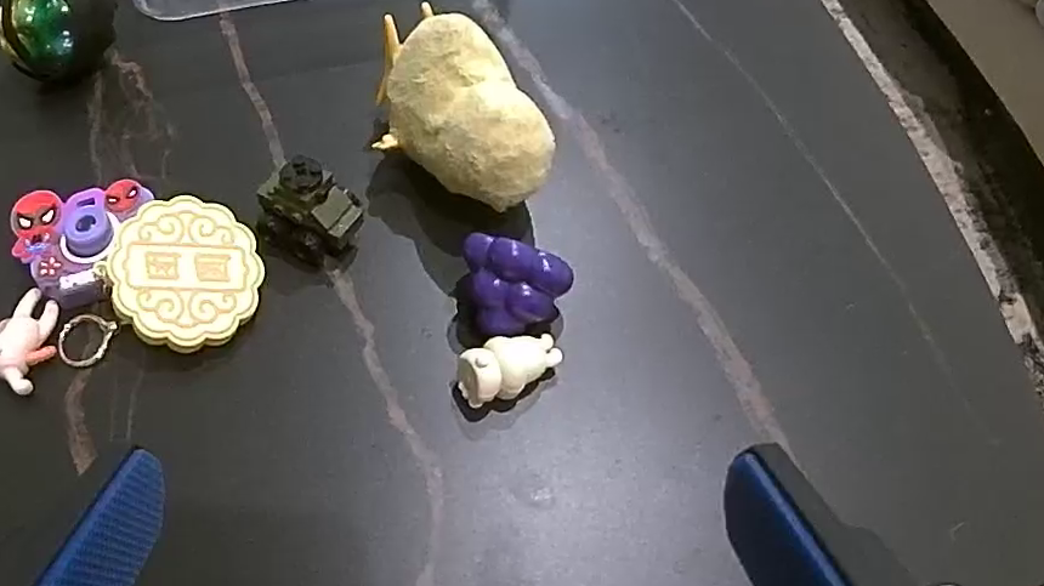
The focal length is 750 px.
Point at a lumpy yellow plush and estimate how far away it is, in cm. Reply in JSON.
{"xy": [471, 123], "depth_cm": 26.1}
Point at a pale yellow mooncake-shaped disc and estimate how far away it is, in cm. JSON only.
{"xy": [188, 274], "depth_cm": 25.1}
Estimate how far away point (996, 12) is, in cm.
76.1
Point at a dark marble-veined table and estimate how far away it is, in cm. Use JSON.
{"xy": [708, 414], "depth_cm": 24.5}
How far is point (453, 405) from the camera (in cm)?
24.6
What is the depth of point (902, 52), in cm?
105.5
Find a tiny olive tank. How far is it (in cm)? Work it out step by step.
Position in the image: (313, 210)
Endpoints: (269, 180), (353, 250)
Apparent size = sqrt((353 - 269)^2 + (250 - 180)^2) = 109 px
Physical size ≈ 4.1 cm
Distance = focal length * physical size / apparent size = 750 * 4.1 / 109 = 28.2 cm
